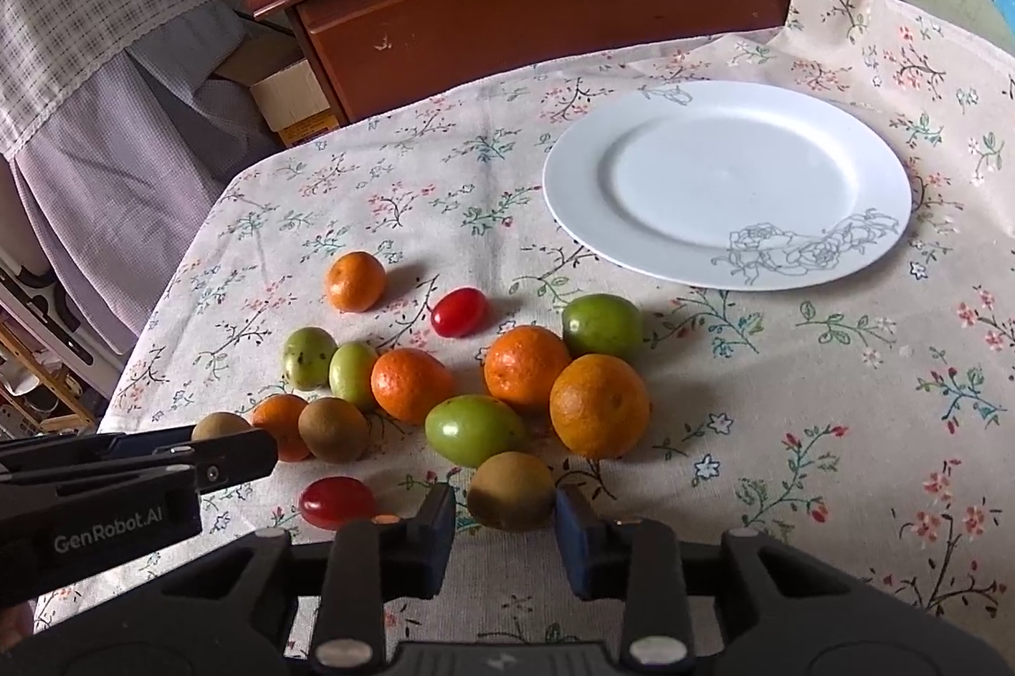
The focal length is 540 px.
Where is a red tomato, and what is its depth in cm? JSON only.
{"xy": [461, 311], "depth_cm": 23.8}
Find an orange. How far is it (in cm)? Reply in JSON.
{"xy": [601, 404], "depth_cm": 16.7}
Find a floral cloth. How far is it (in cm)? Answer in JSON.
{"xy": [892, 418], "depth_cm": 15.6}
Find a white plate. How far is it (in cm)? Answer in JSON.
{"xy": [728, 185], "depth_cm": 25.6}
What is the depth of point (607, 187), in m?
0.275
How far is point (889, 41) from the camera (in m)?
0.235
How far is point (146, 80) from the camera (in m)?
0.450
